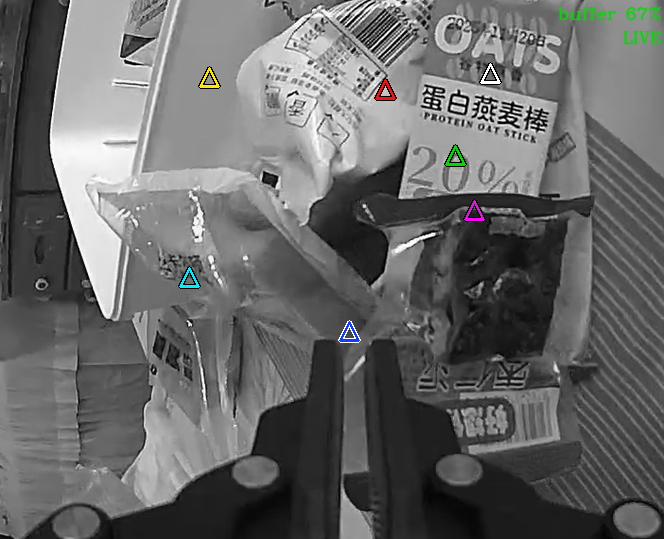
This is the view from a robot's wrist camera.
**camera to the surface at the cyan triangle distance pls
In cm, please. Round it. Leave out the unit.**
24

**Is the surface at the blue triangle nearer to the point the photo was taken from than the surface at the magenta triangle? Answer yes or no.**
No.

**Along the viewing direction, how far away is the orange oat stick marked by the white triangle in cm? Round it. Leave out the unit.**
16

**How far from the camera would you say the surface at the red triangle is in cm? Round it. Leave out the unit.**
18

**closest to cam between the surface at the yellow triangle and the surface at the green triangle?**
surface at the green triangle

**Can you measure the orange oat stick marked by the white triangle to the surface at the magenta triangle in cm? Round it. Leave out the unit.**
4

